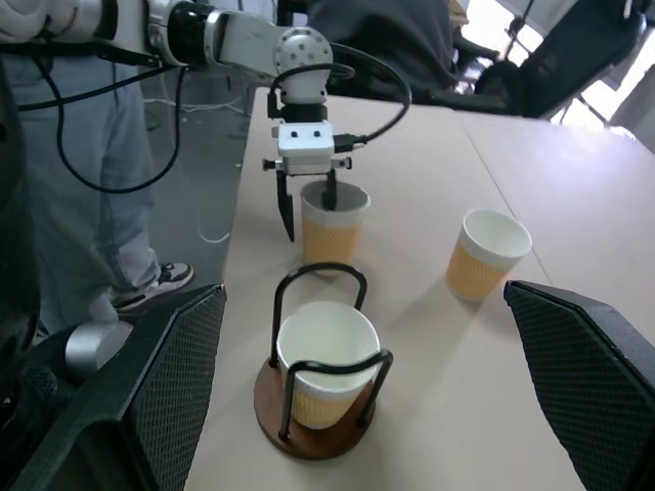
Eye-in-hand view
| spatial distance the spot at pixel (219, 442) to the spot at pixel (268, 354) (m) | 0.088 |
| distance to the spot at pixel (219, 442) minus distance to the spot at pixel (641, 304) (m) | -0.169 |
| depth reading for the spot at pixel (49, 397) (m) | 0.378 |
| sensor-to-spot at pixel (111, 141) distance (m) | 0.748 |
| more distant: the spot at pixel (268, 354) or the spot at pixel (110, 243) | spot at pixel (110, 243) |
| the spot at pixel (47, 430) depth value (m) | 0.365 |
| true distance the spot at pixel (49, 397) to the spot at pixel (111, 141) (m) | 0.521 |
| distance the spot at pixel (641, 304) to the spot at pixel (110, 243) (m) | 1.011 |
